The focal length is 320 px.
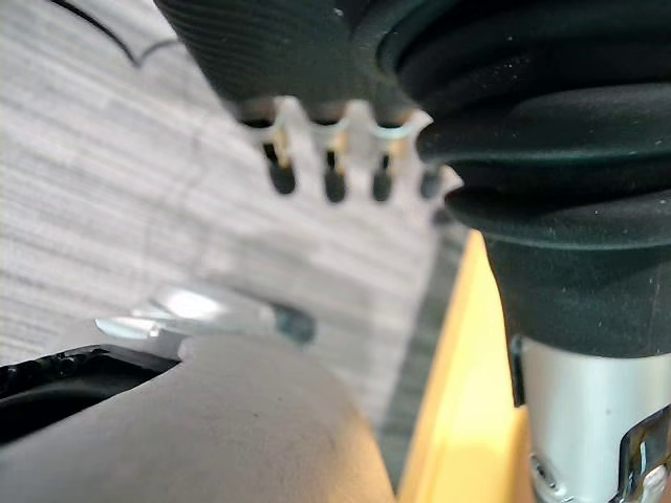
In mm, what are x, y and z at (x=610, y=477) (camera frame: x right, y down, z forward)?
(65, 53, 77)

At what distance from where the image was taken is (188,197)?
0.542 metres

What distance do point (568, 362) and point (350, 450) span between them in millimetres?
73

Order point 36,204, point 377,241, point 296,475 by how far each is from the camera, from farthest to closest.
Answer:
point 377,241 > point 36,204 > point 296,475

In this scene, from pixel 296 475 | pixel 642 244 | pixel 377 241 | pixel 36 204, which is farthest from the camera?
pixel 377 241

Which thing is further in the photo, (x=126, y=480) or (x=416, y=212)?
(x=416, y=212)

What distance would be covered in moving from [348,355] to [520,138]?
0.620 metres

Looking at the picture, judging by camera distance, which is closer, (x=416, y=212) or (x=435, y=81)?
(x=435, y=81)

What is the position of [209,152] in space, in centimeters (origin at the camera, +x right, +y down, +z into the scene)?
(-23.8, -18.9, 55.8)

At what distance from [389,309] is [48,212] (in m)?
0.600

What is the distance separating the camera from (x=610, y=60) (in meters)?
0.046

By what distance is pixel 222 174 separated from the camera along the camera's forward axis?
1.849 feet

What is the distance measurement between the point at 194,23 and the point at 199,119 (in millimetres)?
551

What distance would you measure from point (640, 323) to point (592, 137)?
0.126ft

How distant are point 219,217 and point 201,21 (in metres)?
0.511

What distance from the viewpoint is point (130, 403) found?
0.088 metres

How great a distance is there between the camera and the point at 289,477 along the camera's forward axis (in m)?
0.079

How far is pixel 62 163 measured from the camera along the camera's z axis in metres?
0.479

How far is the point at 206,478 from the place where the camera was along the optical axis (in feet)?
0.227

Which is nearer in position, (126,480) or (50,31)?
(126,480)

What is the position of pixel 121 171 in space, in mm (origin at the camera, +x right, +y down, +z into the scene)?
(-357, -142, 508)

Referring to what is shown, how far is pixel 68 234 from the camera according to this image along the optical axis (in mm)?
478

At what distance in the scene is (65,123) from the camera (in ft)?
1.583
